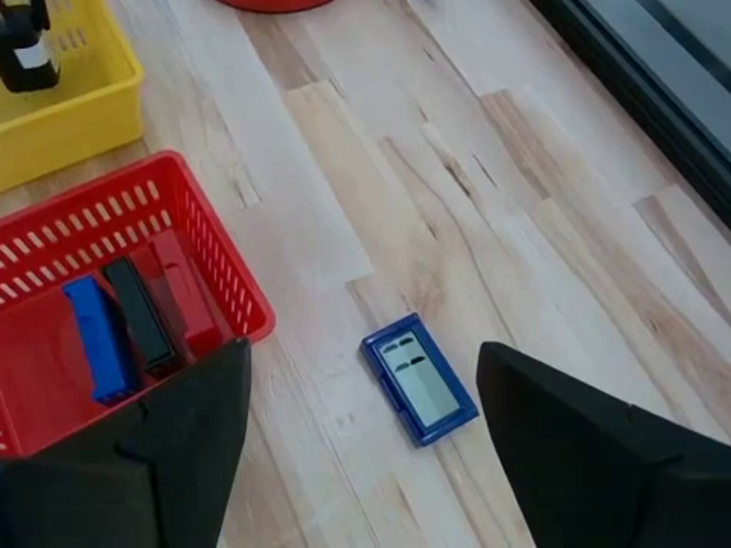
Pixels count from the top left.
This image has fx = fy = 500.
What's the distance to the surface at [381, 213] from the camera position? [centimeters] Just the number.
31.5

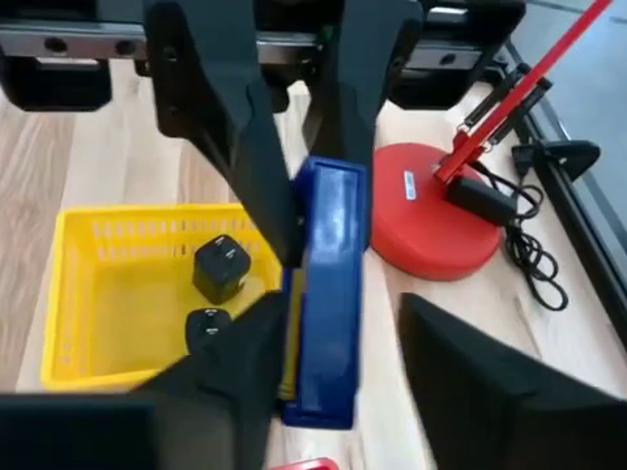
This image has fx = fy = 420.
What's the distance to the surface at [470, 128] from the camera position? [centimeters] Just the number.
35.5

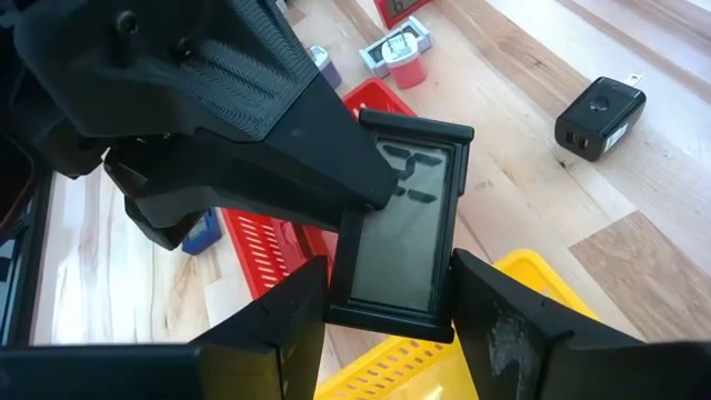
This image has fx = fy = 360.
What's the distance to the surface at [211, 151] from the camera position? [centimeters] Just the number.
12.3

